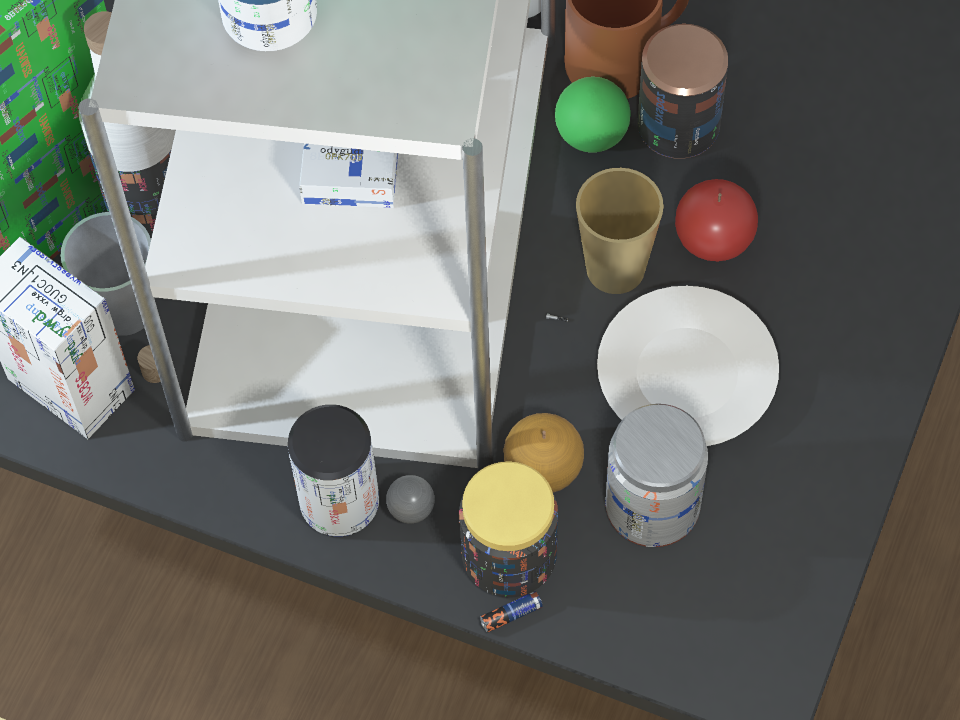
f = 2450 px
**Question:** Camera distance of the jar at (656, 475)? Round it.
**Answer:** Roughly 191cm.

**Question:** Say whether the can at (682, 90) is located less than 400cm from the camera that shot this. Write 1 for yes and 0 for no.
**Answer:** 1

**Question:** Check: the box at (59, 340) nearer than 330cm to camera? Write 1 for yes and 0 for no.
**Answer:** 1

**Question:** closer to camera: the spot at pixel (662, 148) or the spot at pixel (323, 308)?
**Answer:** the spot at pixel (323, 308)

